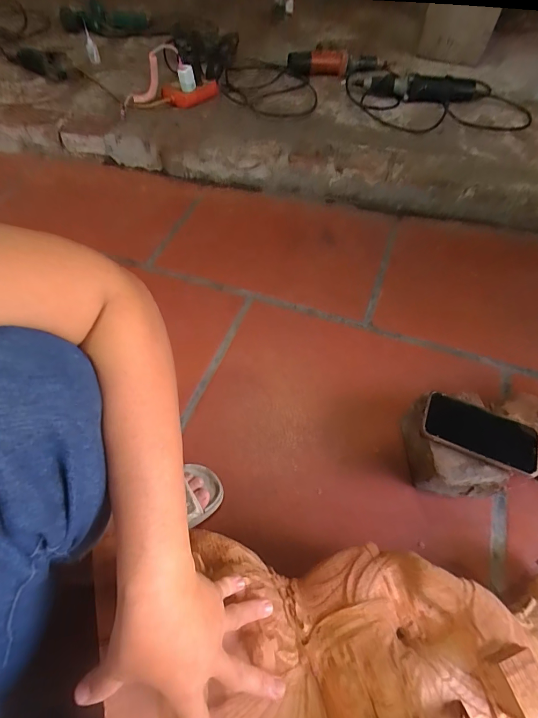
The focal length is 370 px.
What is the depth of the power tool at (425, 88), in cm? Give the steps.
Edge pixels: (354, 85), (480, 91)
True size across the line of sight ≈ 38.5 cm
Size in the image = √((480 − 354)² + (91 − 85)²) = 126 px
Depth = focal length × true size ÷ size in the image = 370 × 38.5 ÷ 126 = 113.1 cm
